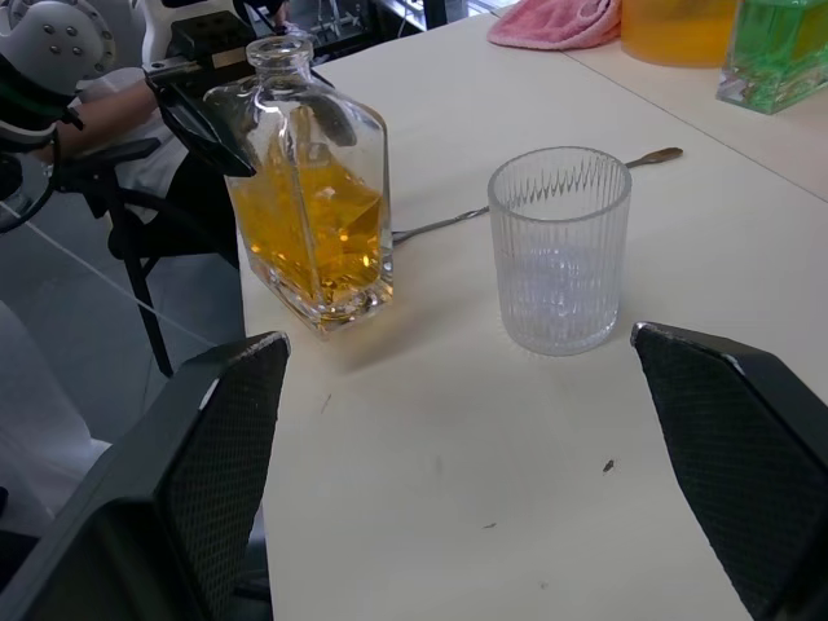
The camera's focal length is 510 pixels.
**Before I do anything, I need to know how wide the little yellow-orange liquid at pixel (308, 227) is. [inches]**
3.4 in

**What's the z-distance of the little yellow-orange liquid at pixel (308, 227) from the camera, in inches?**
10.0 in

